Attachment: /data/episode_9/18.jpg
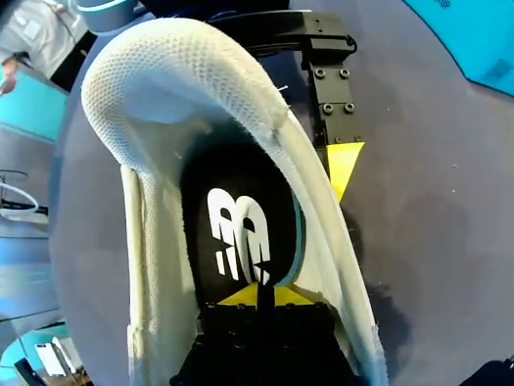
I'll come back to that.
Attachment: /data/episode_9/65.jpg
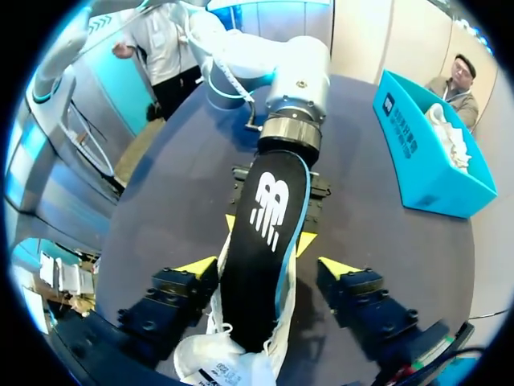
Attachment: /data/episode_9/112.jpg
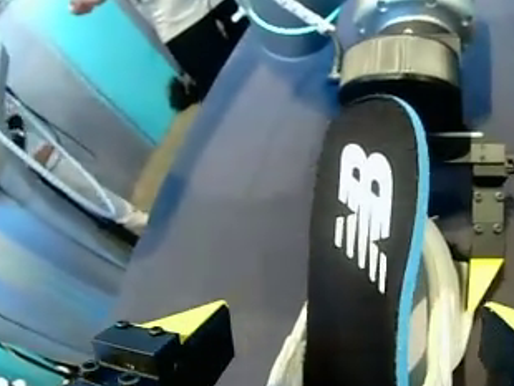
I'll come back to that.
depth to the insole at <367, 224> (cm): 13.2
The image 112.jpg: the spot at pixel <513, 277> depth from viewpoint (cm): 18.3
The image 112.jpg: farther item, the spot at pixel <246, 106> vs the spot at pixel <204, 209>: spot at pixel <246, 106>
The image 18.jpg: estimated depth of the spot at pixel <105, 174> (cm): 18.5
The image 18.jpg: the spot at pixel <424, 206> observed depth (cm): 11.3
